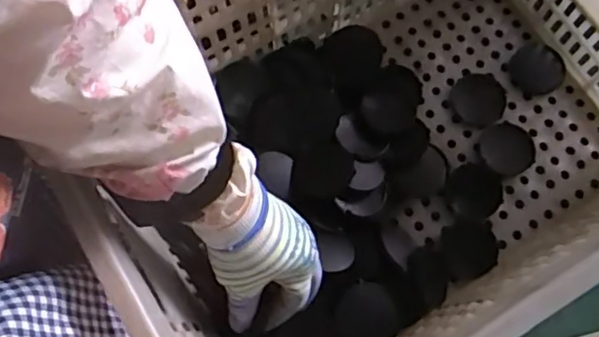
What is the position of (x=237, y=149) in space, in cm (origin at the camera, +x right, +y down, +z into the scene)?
(-4.3, -1.3, 40.9)

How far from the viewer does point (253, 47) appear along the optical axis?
24.20 inches

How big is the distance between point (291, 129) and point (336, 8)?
0.139 m

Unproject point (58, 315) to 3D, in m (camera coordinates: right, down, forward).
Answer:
(-0.152, 0.092, 0.372)

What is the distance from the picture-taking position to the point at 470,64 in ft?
2.273

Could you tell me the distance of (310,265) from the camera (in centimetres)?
46.9

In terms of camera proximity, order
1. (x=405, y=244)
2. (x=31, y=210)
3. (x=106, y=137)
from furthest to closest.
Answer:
(x=405, y=244) > (x=31, y=210) > (x=106, y=137)

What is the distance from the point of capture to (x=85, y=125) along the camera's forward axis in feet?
0.989

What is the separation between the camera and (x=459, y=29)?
2.311 feet

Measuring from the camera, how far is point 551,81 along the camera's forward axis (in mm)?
681

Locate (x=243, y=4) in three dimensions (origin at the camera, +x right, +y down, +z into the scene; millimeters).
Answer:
(-51, -147, 529)

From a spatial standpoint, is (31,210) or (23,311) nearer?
(23,311)

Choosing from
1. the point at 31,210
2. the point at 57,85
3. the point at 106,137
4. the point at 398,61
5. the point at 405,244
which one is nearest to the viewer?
the point at 57,85

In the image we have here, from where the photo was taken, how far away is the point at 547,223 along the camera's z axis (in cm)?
64.1

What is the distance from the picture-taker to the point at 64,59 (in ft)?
0.923

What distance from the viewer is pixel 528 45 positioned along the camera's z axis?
69.8 cm

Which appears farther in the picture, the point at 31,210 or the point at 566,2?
the point at 566,2

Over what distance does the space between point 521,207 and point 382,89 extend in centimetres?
19.9

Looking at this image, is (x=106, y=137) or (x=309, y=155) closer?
(x=106, y=137)

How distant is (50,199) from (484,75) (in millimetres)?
485

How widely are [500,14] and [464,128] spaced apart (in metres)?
0.155

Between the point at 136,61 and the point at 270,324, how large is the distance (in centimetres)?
27.6
